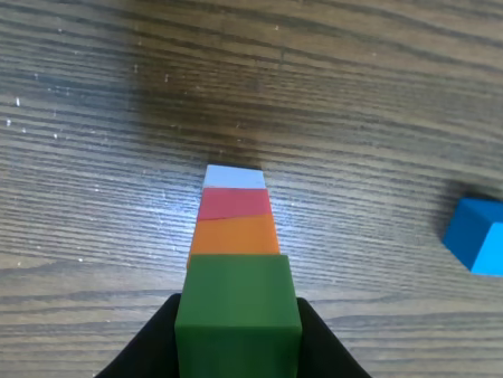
After a 90-degree counterclockwise rotation of the image, is the green cube seen at (x=239, y=329) positioned above or below the blue cube seen at (x=495, y=238)?
Below.
Which way does the blue cube seen at (x=495, y=238) slide in the picture if it's pulled away from the green cube seen at (x=239, y=329), right or left?
Right.
Towing the green cube seen at (x=239, y=329) and the blue cube seen at (x=495, y=238) away from the lens together, is the blue cube seen at (x=495, y=238) the trailing one?
No.
